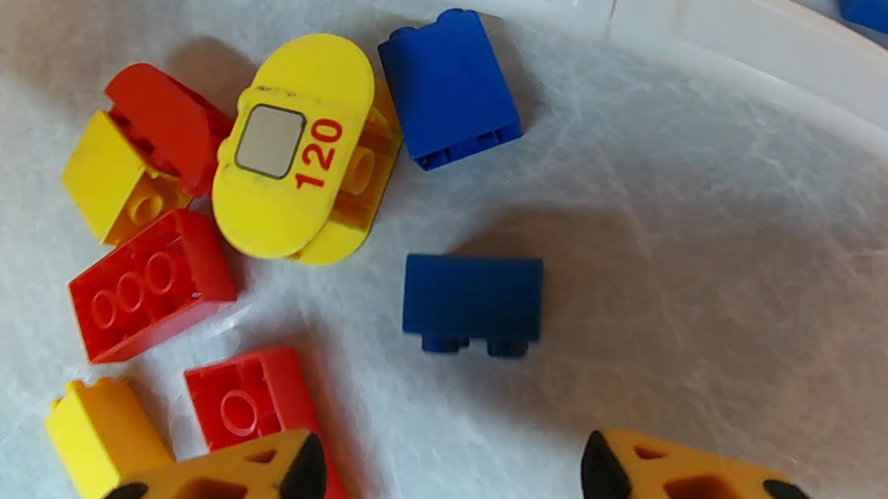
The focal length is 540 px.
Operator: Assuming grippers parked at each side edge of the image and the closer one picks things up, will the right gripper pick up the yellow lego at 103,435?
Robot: no
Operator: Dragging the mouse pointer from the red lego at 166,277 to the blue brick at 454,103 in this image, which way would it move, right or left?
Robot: right
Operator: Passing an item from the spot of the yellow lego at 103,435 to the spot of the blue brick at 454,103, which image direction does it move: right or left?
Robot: right
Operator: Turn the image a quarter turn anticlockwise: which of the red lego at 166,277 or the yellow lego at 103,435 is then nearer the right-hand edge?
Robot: the yellow lego
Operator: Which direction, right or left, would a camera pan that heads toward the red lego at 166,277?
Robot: left
